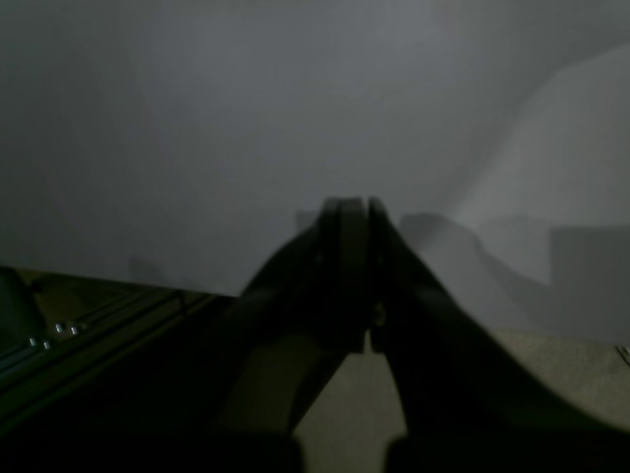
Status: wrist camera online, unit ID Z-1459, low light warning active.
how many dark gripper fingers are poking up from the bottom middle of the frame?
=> There are two gripper fingers.
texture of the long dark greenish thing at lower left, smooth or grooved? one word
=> Grooved
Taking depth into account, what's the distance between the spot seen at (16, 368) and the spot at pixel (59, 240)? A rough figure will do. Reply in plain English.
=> 18 cm or so.
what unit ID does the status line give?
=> The unit ID is Z-1459.
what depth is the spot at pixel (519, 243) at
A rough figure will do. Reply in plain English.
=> The camera is 15 cm from the spot at pixel (519, 243).
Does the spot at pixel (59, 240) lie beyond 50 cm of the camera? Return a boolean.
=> false
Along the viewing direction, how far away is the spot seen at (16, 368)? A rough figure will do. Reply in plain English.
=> The depth is 39 cm.
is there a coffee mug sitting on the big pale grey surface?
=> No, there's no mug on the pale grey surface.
